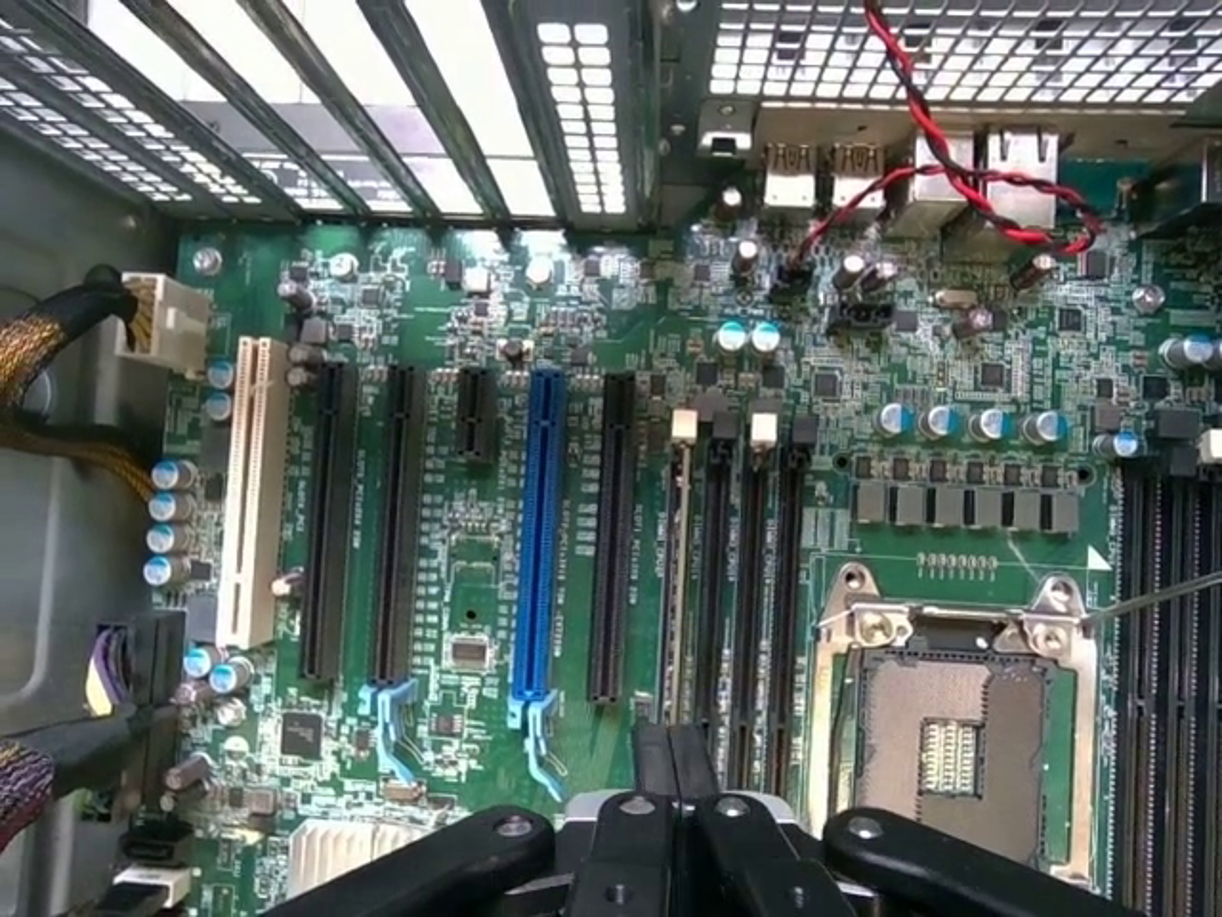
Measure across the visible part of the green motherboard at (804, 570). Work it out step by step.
Real size ≈ 23.6 cm
Edges: (277, 570), (1114, 570)
Apparent size = 1114 - 277 = 837 px
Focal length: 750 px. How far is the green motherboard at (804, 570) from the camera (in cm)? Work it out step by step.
Depth = focal length × real size / apparent size = 750 × 23.6 / 837 = 21.1 cm
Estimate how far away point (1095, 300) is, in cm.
20.9
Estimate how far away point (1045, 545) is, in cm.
20.6
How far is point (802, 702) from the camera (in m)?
0.208
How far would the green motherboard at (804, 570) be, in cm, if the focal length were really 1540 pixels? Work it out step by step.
Depth = focal length × real size / apparent size = 1540 × 23.6 / 837 = 43.4 cm
